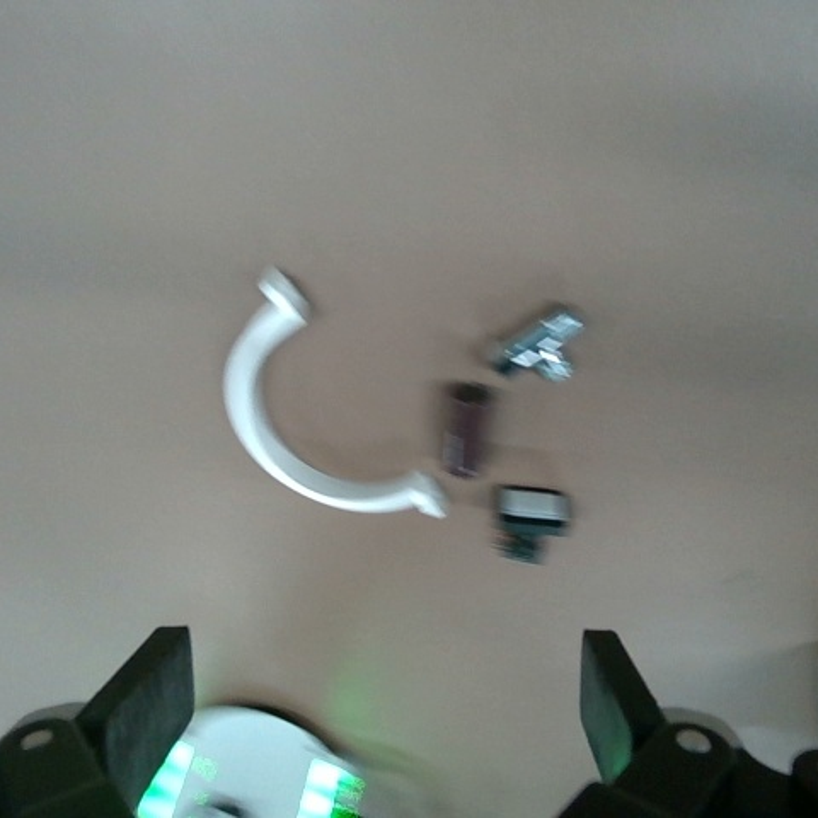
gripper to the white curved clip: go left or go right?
left
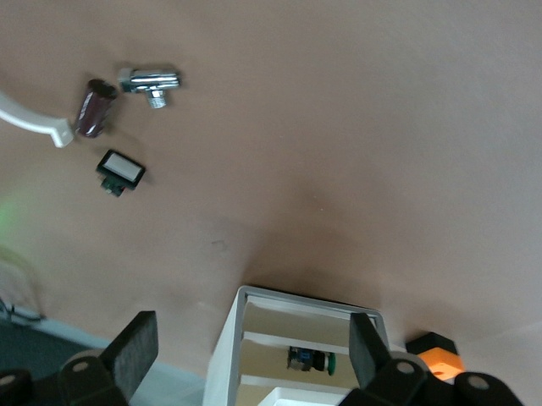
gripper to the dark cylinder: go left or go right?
left
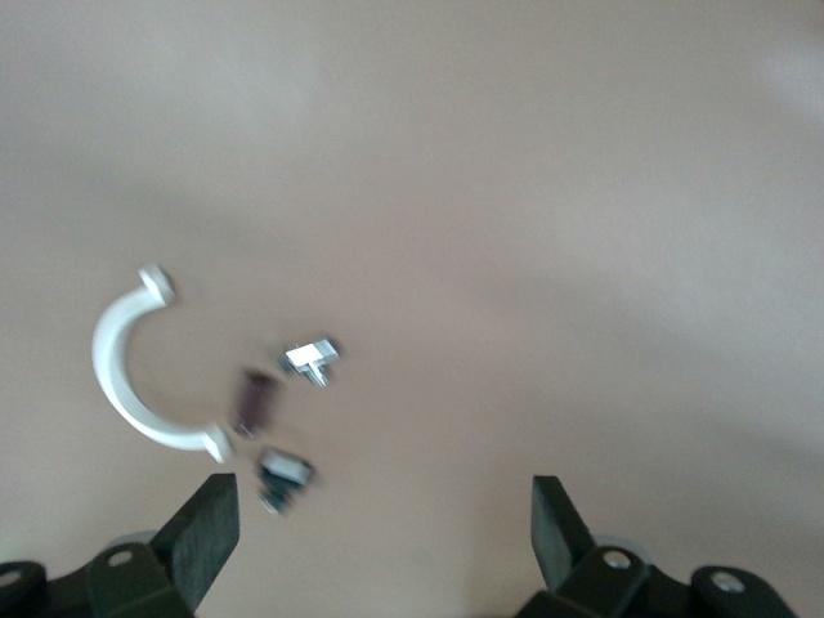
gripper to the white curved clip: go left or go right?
left
